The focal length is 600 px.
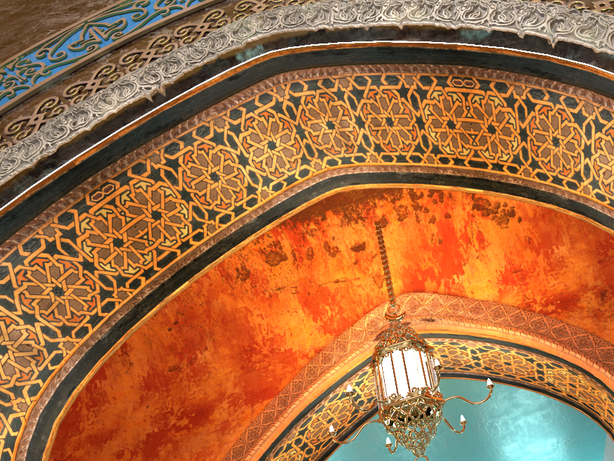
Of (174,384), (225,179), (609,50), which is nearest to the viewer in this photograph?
(609,50)

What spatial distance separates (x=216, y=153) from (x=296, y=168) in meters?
0.53

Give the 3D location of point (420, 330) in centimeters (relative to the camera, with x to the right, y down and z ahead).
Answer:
(110, 97, 572)

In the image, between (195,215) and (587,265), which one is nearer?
(195,215)

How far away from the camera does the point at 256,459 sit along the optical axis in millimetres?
5518

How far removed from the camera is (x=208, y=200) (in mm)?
3974

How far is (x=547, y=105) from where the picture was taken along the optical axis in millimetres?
2972

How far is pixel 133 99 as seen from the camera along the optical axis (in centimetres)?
344

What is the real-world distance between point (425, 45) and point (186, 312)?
4.03m

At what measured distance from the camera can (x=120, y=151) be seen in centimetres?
355

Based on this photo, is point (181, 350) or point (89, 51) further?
point (181, 350)

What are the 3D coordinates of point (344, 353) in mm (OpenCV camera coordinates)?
(370, 1188, 5802)

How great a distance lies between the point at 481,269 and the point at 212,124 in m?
3.10

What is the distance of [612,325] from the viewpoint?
4962 mm

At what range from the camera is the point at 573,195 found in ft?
10.9

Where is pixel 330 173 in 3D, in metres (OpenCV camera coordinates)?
(0.16, -0.38, 4.19)

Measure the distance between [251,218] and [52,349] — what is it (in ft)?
4.38

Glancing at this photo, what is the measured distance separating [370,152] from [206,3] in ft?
4.33

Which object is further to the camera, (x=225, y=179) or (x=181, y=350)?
(x=181, y=350)

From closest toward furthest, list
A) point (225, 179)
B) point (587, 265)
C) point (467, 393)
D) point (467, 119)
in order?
1. point (467, 119)
2. point (225, 179)
3. point (587, 265)
4. point (467, 393)

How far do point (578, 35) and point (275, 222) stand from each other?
7.79 ft

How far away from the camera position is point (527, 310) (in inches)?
212

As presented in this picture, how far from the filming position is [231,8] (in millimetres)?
3952
